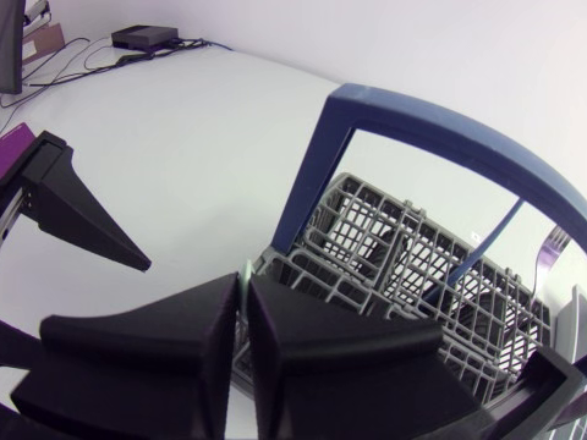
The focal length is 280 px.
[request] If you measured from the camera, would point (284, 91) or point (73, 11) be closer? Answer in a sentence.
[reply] It's point (284, 91).
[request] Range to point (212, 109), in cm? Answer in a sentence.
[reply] The depth is 43.8 cm.
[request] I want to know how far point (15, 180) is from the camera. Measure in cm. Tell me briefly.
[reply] Roughly 9.1 cm from the viewpoint.
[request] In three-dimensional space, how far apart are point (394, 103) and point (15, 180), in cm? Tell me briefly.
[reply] About 17.8 cm.
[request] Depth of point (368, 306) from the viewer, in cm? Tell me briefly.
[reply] Approximately 13.3 cm.
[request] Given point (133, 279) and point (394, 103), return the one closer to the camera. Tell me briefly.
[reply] Point (394, 103).
